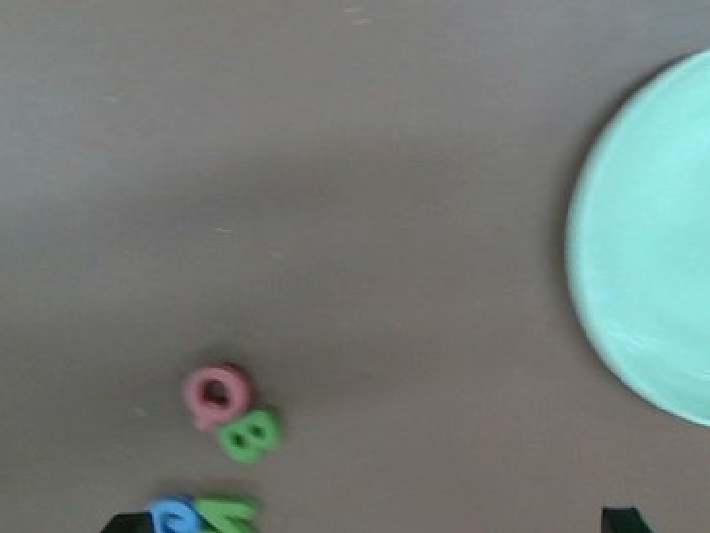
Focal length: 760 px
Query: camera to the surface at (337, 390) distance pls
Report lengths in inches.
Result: I'd estimate 16.4 inches.
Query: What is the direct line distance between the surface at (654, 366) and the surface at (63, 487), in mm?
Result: About 339 millimeters.
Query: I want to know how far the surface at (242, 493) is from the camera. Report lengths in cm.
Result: Roughly 43.8 centimeters.
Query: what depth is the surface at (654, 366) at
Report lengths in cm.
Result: 37.5 centimeters from the camera.
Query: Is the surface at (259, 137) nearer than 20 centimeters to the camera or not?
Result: No.
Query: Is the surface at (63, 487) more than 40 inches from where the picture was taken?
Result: No.
